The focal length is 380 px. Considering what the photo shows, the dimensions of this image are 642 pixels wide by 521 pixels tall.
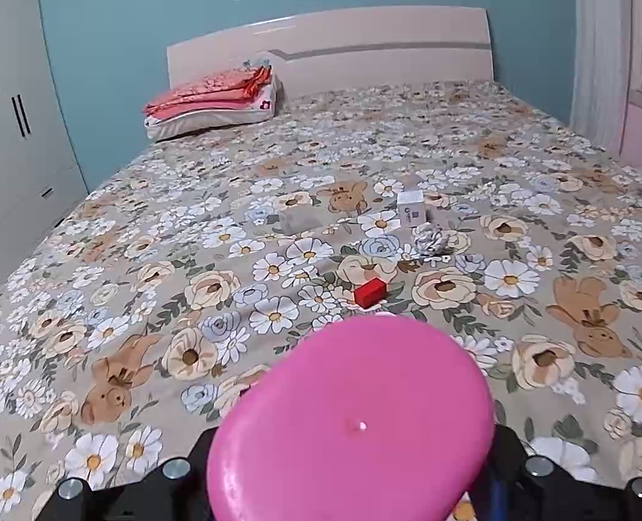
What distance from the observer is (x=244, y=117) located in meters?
1.57

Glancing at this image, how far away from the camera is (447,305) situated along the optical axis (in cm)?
44.5

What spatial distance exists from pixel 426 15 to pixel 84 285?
1.97 m

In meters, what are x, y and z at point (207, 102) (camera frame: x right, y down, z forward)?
(-0.518, -0.716, 1.547)

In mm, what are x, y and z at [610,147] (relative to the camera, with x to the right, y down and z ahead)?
(1491, -654, 1495)

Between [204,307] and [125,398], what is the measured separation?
0.17 m

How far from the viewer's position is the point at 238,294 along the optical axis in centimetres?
52.4

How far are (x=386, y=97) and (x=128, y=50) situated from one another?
1568 millimetres

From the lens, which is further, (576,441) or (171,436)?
(171,436)

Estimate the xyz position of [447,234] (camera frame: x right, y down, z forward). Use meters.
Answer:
(0.199, -0.043, 0.574)

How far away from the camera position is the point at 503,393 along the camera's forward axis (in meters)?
0.32

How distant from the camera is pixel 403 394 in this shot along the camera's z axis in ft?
0.21

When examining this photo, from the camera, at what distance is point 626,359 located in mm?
303

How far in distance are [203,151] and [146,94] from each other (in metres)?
1.04

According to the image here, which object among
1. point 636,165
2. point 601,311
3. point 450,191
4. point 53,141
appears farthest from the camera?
point 53,141

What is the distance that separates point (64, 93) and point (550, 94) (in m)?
3.06

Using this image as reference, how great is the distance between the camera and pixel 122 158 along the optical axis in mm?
2191

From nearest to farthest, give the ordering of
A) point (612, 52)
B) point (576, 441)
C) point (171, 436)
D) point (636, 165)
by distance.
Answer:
point (576, 441)
point (171, 436)
point (612, 52)
point (636, 165)

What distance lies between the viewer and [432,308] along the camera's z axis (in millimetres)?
444

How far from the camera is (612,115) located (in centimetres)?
140.4

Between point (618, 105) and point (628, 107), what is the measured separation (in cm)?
7.3

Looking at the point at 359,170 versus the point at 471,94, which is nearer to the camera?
the point at 359,170
